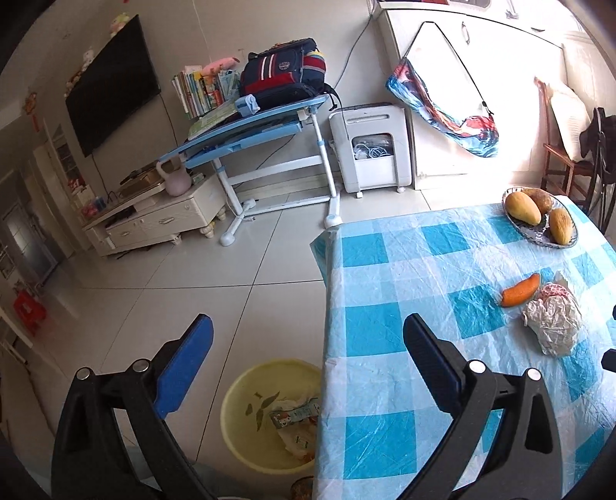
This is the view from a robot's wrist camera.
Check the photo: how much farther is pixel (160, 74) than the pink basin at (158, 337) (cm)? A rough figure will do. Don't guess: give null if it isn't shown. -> null
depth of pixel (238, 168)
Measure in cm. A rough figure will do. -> 142 cm
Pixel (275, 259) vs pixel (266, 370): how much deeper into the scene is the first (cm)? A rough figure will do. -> 65 cm
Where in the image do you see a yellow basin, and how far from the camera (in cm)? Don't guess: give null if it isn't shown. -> (250, 389), 40 cm
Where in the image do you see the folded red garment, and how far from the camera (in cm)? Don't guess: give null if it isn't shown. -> null
